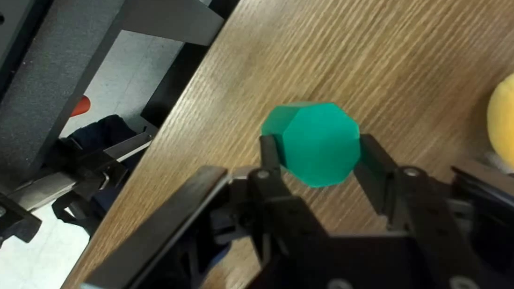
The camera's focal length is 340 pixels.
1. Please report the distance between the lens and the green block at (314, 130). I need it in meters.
Roughly 0.161 m.
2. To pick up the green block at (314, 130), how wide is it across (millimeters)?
About 52 mm, judging by the image.
